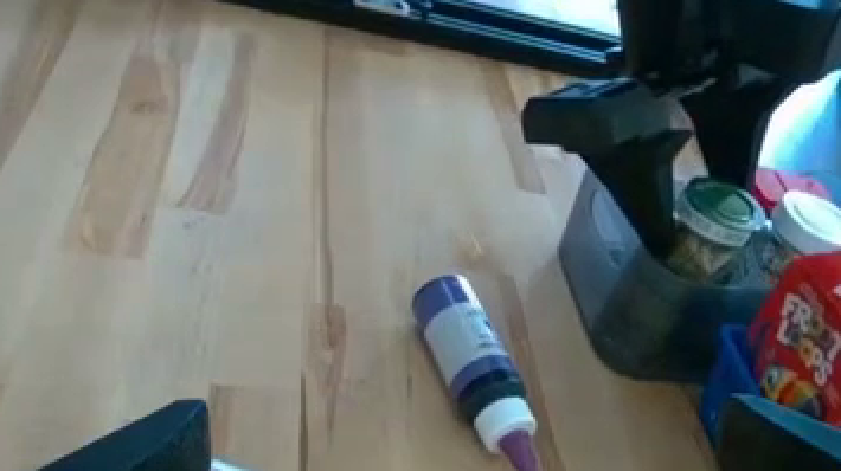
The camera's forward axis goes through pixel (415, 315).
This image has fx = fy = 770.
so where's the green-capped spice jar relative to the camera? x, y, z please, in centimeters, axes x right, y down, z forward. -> (16.1, -4.8, 39.2)
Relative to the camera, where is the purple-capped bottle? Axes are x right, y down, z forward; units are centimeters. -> (3.3, 2.5, 38.1)
